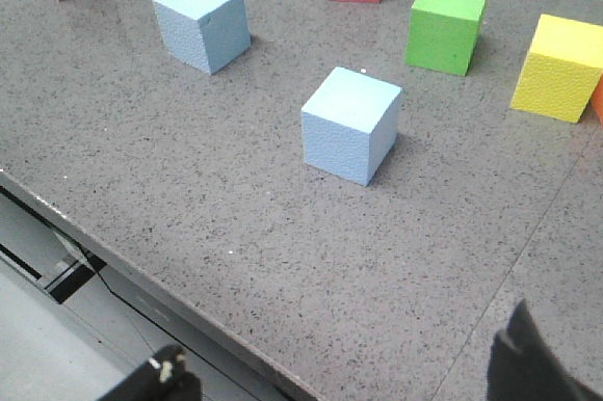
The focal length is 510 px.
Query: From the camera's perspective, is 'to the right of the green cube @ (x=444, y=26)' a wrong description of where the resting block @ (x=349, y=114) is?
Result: yes
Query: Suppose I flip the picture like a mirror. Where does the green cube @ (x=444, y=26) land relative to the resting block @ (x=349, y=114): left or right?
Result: left
